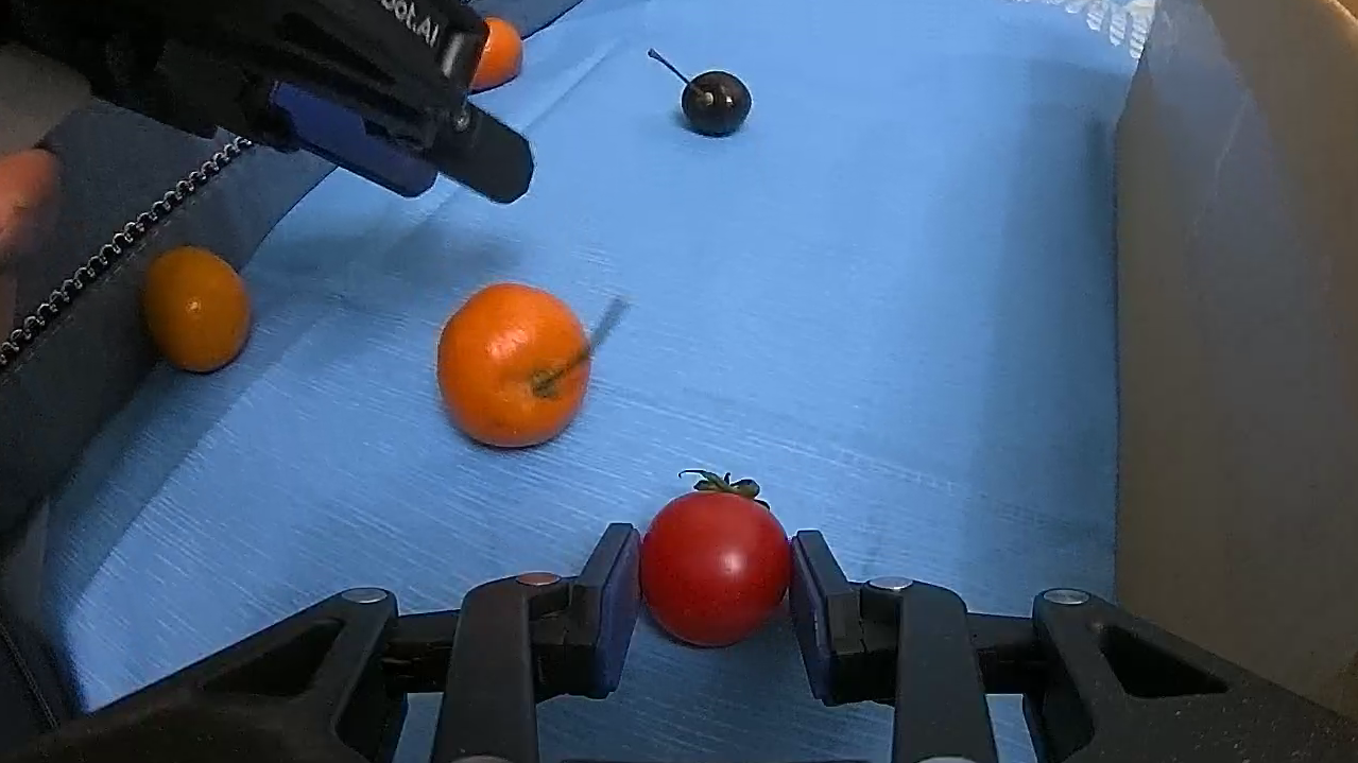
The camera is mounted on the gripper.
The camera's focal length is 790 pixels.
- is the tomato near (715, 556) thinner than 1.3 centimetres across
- nope
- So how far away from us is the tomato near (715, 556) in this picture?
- 13.5 centimetres
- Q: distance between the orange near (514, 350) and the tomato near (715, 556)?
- 8.0 centimetres
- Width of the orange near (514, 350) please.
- 3.9 centimetres
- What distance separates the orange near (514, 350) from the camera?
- 18.7 centimetres
